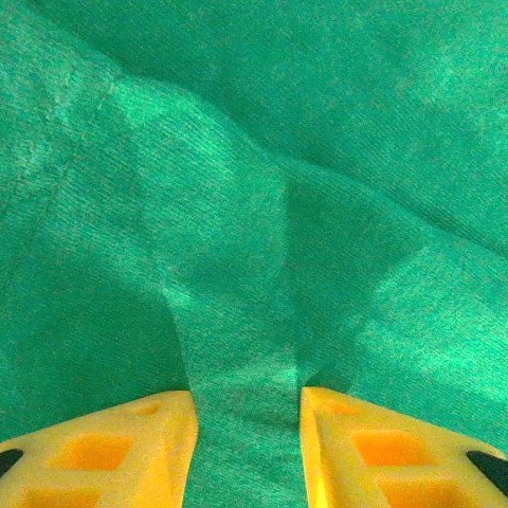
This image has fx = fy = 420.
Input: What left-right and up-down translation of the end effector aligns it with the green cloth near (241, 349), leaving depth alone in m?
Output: left by 0.000 / up by 0.017
